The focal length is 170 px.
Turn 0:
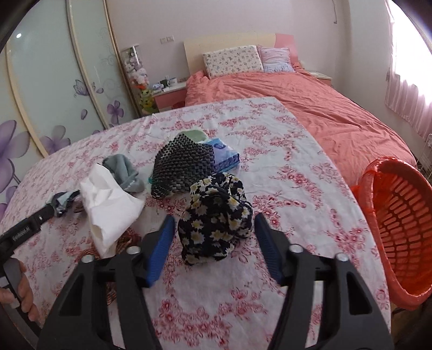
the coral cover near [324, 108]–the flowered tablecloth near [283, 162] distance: 1.022 m.
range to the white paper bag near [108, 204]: 0.118 m.
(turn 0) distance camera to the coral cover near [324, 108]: 0.877 m.
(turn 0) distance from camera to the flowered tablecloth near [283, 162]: 0.209 m.
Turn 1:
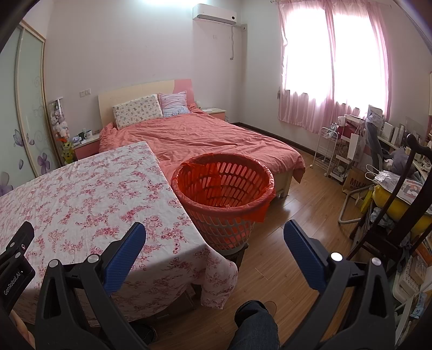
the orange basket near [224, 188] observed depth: 0.611 m.
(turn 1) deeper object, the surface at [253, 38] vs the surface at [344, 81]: The surface at [253, 38].
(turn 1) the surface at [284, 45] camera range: 1.833 m.
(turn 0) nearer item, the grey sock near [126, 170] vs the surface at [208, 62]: The grey sock near [126, 170].
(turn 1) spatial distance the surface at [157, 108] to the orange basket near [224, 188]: 1.963 m.
